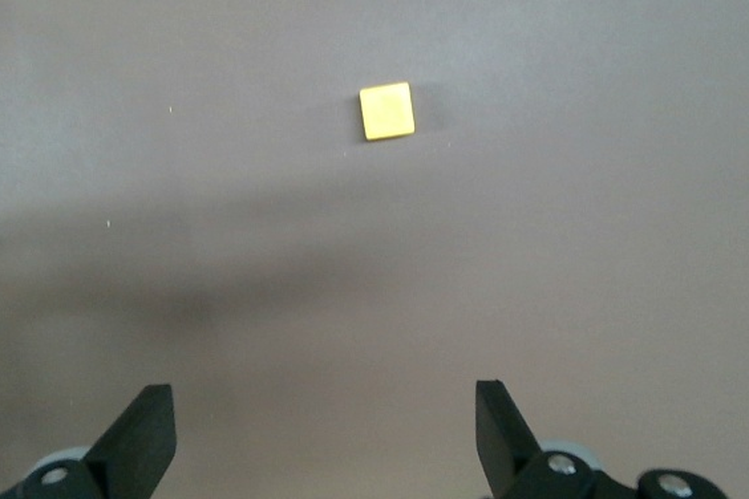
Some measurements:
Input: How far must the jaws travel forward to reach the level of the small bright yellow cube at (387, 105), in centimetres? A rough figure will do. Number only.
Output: 39
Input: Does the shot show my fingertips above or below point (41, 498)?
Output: above
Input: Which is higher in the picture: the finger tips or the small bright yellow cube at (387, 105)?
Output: the small bright yellow cube at (387, 105)
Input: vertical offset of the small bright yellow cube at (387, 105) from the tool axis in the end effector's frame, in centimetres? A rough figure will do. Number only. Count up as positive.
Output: 12
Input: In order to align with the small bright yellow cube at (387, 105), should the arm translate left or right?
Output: right
